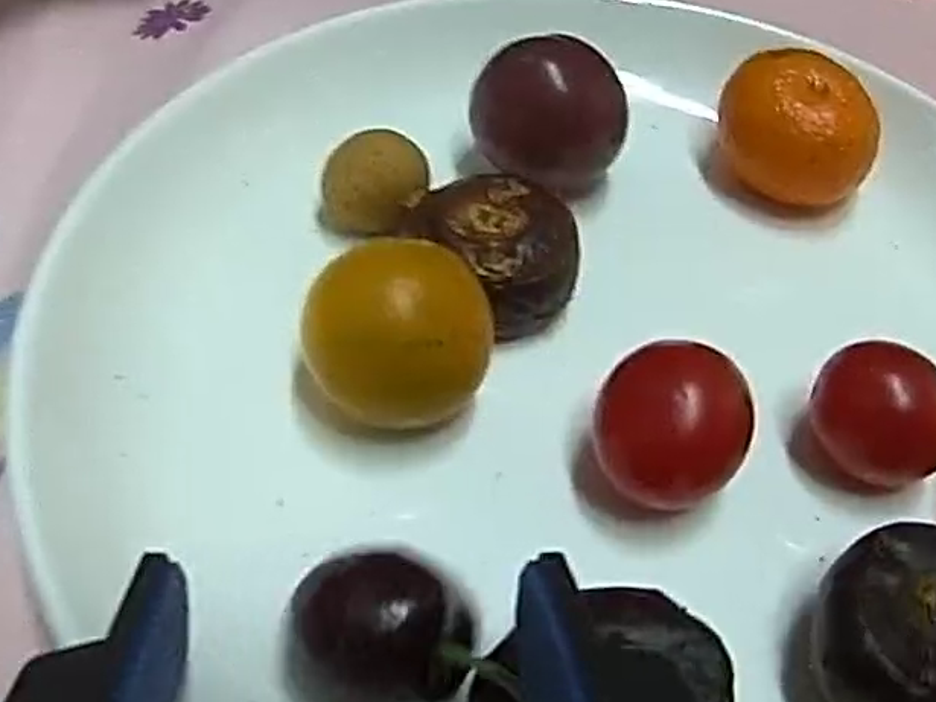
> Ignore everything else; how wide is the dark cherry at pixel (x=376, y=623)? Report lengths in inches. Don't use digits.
one inch
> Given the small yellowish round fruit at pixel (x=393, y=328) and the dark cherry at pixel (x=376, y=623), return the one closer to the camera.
the dark cherry
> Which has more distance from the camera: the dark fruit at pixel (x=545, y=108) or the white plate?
the dark fruit
